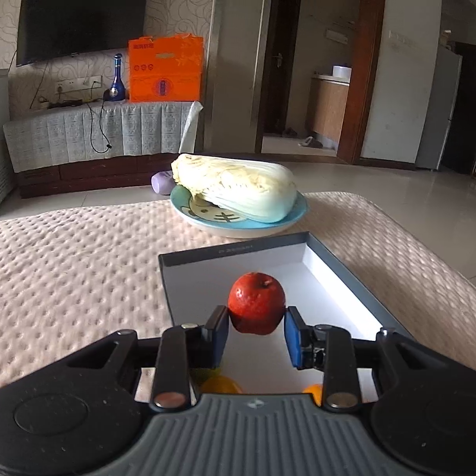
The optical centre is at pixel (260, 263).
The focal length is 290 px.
- Compute the position of the red apple relative to the camera in centimetres. Axis convention: x right, y down, z forward.
= (0.0, 2.8, 13.9)
